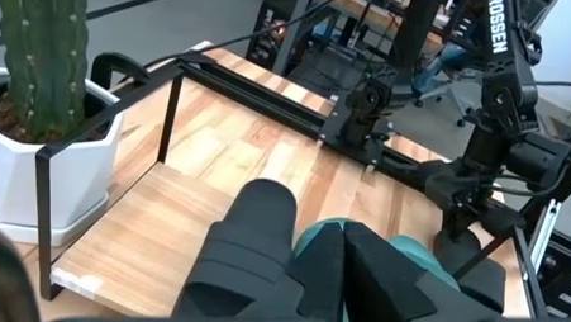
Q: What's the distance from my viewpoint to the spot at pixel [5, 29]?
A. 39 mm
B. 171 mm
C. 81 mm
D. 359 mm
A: D.
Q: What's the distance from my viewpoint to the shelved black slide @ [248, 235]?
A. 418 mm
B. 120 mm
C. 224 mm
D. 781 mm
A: A.
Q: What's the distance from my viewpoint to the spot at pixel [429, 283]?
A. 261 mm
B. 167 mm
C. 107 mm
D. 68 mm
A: D.
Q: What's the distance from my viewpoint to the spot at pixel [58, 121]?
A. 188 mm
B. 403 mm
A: B.
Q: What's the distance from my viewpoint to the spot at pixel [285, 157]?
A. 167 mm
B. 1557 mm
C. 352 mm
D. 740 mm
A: D.
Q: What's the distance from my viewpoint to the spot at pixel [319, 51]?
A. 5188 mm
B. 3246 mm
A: B.
